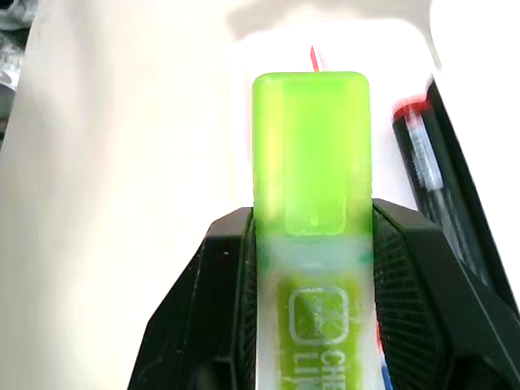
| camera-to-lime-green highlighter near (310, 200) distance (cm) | 9 |
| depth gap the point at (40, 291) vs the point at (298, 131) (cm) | 9 |
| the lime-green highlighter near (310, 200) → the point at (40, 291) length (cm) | 13 |
